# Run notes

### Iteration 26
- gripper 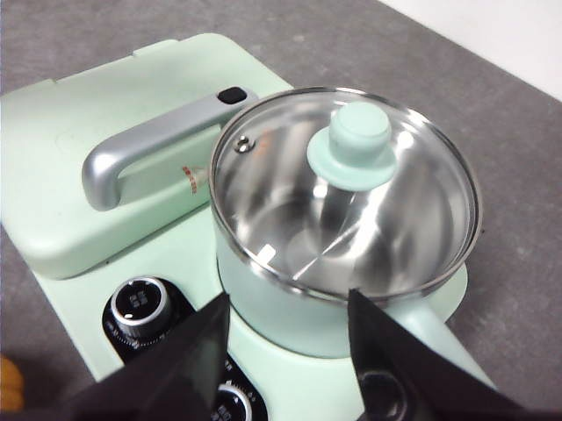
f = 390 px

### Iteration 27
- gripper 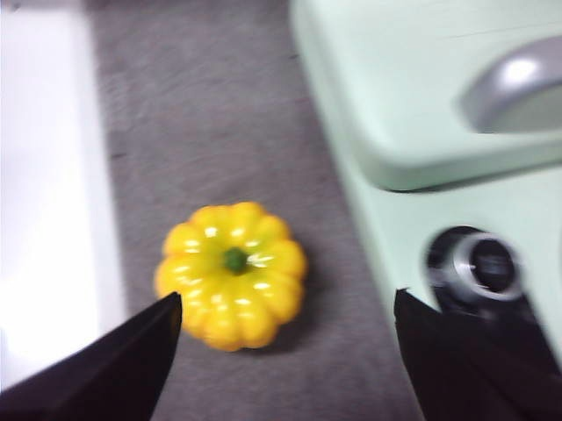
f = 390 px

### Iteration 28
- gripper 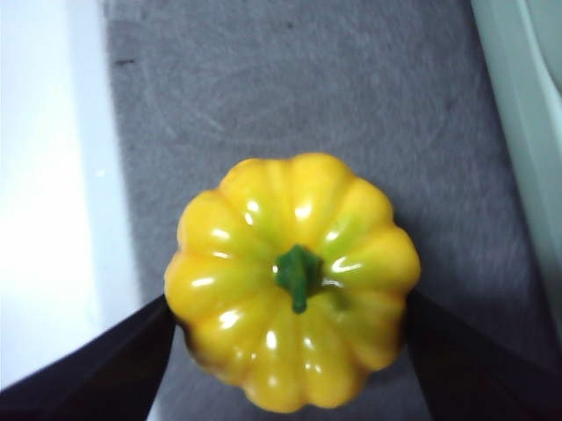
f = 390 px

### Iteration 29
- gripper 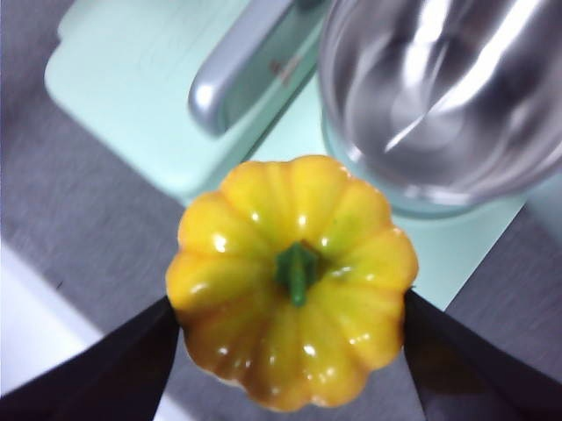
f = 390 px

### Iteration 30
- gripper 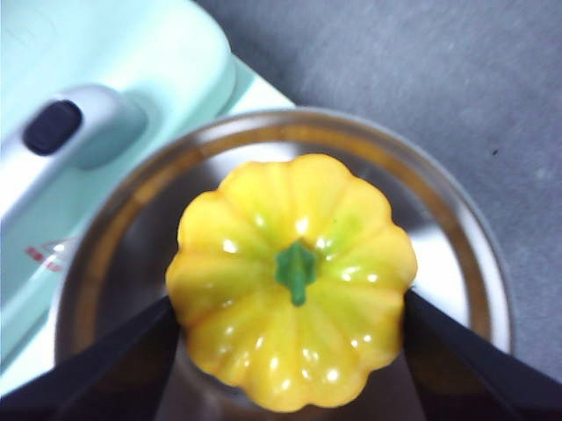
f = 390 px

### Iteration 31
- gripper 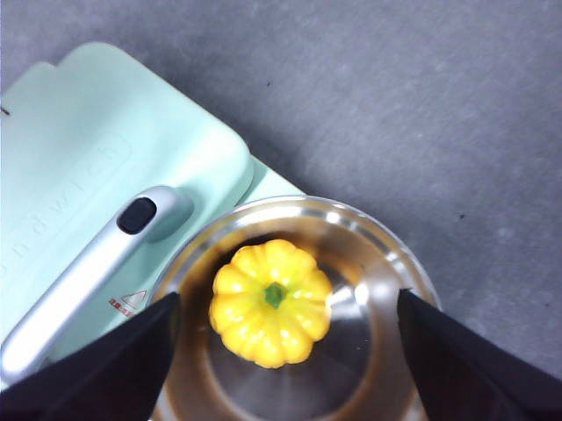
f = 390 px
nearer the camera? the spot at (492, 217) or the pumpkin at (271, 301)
the pumpkin at (271, 301)

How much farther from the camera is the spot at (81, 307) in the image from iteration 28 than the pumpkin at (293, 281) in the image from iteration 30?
6.5 centimetres

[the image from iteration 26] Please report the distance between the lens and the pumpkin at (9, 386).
24.3 centimetres

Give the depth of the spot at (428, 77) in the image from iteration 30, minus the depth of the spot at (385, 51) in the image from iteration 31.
-11.0 centimetres

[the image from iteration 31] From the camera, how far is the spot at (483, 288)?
34.9 centimetres

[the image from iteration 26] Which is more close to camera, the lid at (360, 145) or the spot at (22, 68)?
the lid at (360, 145)

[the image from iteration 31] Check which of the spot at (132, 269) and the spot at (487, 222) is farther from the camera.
the spot at (487, 222)

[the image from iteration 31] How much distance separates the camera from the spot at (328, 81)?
39.6 centimetres

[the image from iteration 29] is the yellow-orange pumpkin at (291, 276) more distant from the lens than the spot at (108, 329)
no

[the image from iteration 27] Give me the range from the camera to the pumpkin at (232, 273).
20.6 centimetres

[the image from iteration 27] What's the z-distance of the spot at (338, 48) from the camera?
21.8 centimetres

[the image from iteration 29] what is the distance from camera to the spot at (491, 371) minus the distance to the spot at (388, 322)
-2.5 centimetres

